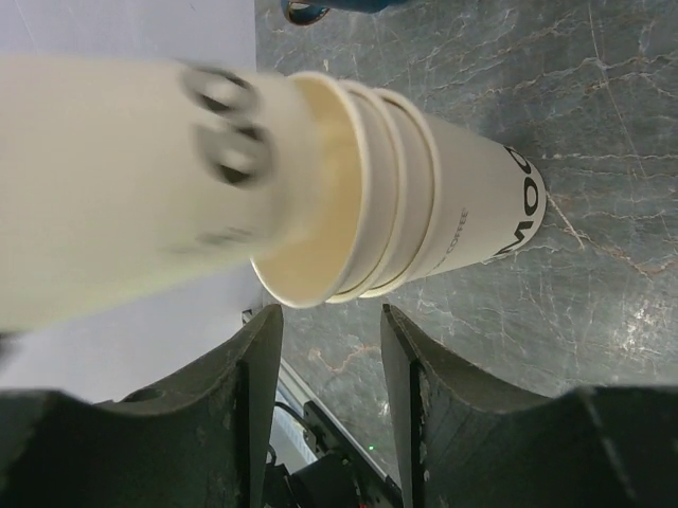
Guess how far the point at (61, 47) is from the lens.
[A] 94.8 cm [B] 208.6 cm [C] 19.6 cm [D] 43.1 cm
[D] 43.1 cm
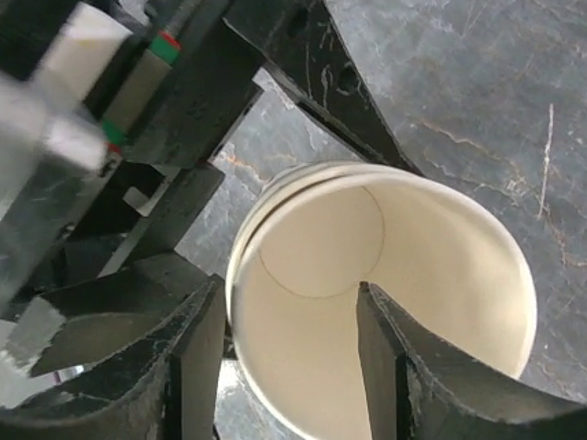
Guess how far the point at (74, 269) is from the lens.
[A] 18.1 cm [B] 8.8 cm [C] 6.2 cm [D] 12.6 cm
[A] 18.1 cm
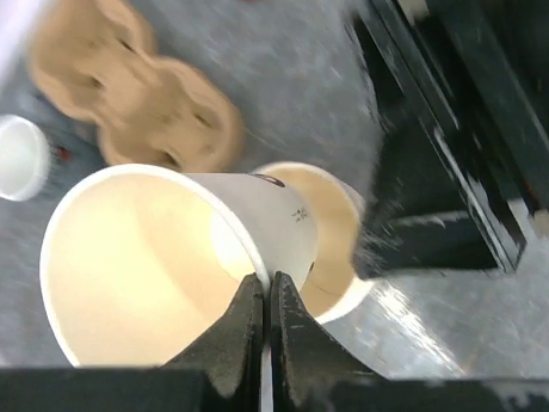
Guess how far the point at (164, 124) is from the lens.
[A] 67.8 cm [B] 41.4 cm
[B] 41.4 cm
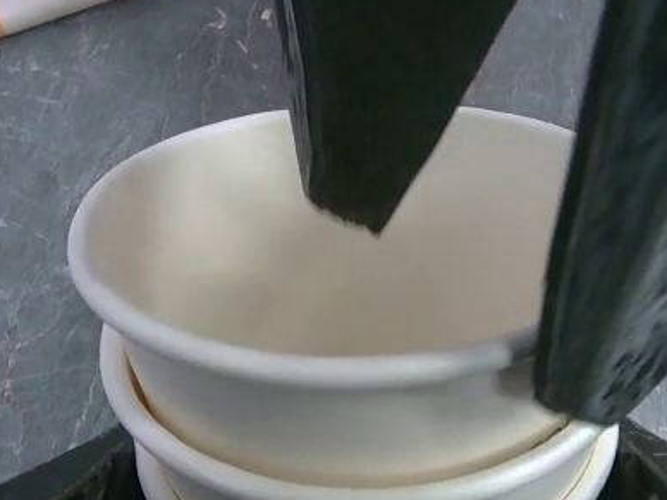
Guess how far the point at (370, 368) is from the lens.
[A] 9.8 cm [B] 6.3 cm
[B] 6.3 cm
